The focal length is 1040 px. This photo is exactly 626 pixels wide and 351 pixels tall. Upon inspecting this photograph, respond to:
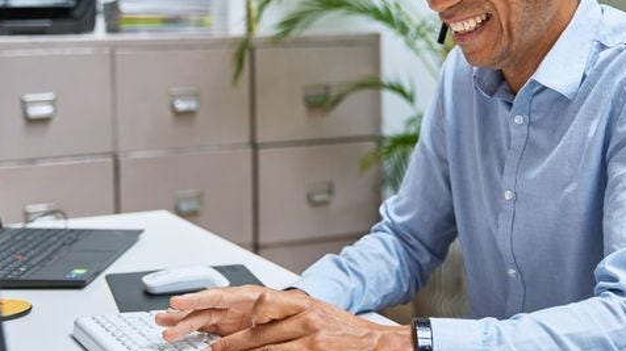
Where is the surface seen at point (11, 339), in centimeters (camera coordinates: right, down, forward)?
(-36, 20, 128)

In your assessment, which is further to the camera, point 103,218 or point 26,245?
point 103,218

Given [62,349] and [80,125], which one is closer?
[62,349]

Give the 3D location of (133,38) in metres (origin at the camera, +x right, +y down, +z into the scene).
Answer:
(-0.51, -0.39, 3.00)

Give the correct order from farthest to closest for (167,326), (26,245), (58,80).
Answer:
(58,80) > (26,245) > (167,326)

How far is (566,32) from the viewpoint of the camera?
1.32 m

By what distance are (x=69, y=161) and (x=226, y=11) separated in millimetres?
706

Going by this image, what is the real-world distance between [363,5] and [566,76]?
1872mm

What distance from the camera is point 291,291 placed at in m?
1.27

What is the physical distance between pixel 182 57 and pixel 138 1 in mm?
214

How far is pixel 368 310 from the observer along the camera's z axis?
1.41 meters

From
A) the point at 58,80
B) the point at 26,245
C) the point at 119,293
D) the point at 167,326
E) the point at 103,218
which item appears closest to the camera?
the point at 167,326

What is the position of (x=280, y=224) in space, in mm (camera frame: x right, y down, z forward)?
(-101, 153, 3303)

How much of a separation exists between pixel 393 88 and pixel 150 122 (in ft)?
2.47

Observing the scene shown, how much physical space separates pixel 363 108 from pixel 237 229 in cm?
58

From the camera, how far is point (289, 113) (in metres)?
3.27

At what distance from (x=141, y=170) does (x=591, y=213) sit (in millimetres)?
1987

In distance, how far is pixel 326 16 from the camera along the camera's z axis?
375 cm

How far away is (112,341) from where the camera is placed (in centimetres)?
117

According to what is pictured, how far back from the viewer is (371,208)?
3446 millimetres

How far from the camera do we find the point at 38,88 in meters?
2.89

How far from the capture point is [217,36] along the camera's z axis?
3142 mm

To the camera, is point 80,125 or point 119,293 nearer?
point 119,293
